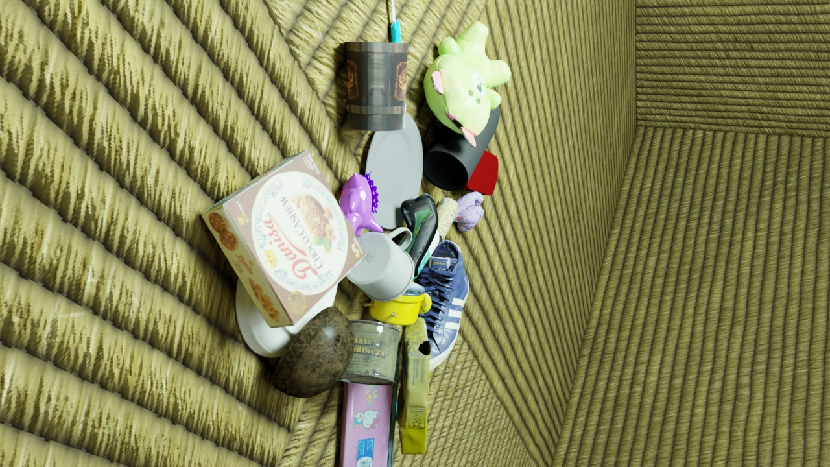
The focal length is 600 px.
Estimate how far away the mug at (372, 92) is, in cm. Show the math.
Opposite edges: (376, 42), (376, 131)
Actual size ≈ 11.8 cm
Size in pixels = 131 − 42 = 89 px
Distance from the camera = focal length × actual size / size in pixels = 600 × 11.8 / 89 = 79.6 cm
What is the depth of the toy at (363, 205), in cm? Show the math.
Opposite edges: (349, 177), (360, 235)
Actual size ≈ 7.9 cm
Size in pixels = √((360 − 349)² + (235 − 177)²) = 59 px
Distance from the camera = focal length × actual size / size in pixels = 600 × 7.9 / 59 = 80.3 cm
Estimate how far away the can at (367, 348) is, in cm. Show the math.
Opposite edges: (375, 321), (367, 384)
Actual size ≈ 8.8 cm
Size in pixels = √((375 − 367)² + (384 − 321)²) = 64 px
Distance from the camera = focal length × actual size / size in pixels = 600 × 8.8 / 64 = 82.5 cm
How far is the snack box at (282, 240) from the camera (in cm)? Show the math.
Opposite edges: (253, 179), (323, 296)
Actual size ≈ 14.8 cm
Size in pixels = √((323 − 253)² + (296 − 179)²) = 136 px
Distance from the camera = focal length × actual size / size in pixels = 600 × 14.8 / 136 = 65.3 cm
